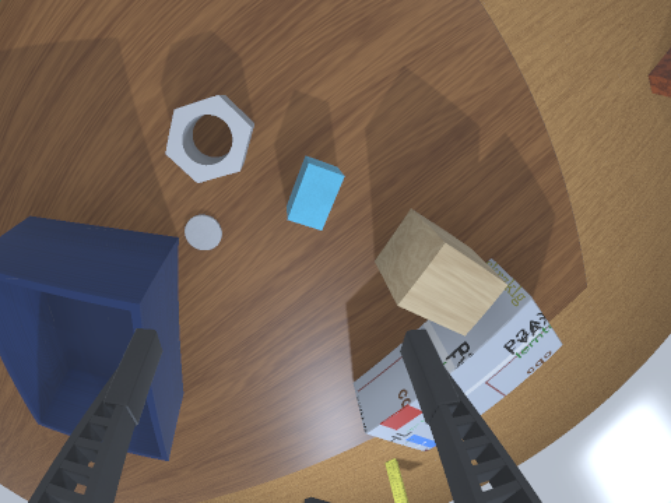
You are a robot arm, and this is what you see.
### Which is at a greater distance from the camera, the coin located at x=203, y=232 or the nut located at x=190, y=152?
coin

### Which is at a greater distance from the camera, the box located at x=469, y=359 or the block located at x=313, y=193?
box

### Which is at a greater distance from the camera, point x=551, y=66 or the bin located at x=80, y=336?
point x=551, y=66

